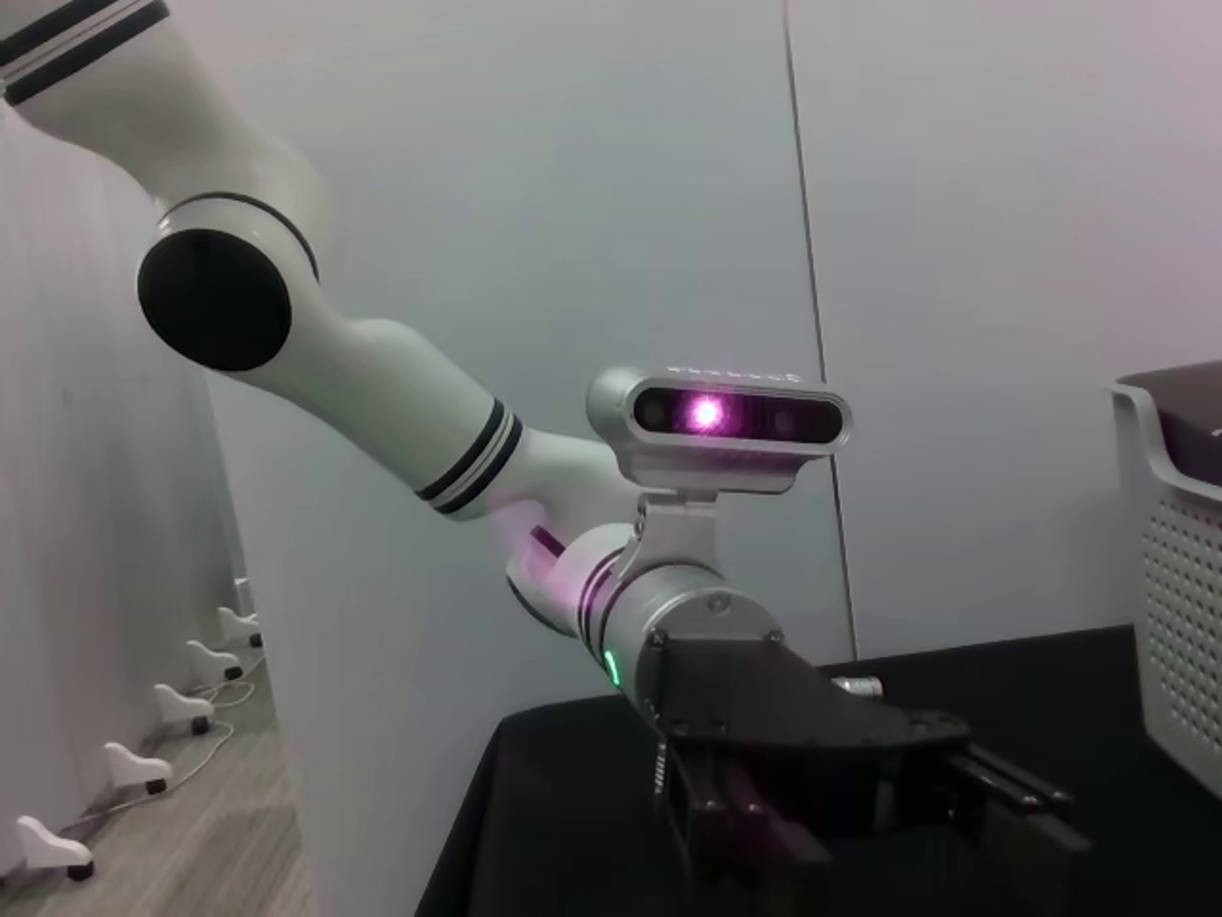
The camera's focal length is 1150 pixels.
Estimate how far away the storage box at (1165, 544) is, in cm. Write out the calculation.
True size ~ 19.2 cm
Opposite edges: (1165, 369), (1165, 751)
Apparent size = 751 - 369 = 382 px
Distance from the camera = focal length * true size / apparent size = 1150 * 19.2 / 382 = 57.8 cm
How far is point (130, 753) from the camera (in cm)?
264.3
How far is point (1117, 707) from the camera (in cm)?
68.3
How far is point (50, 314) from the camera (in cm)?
267.3
